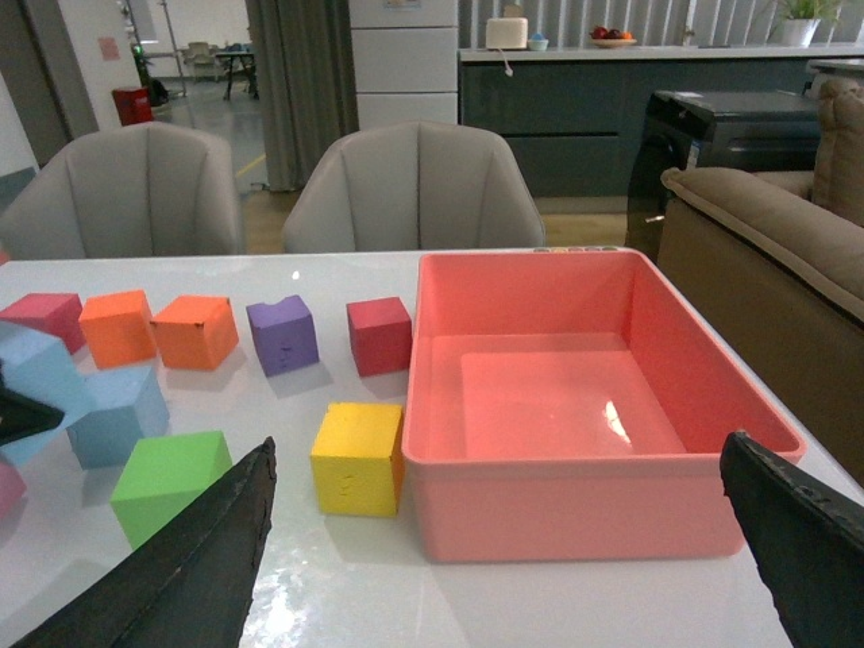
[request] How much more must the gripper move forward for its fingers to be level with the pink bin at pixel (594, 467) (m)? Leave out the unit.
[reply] 0.158
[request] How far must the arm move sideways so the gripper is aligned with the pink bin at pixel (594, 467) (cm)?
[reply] right by 8.7
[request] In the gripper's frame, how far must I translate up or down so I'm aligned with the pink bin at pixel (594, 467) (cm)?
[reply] down by 15.9
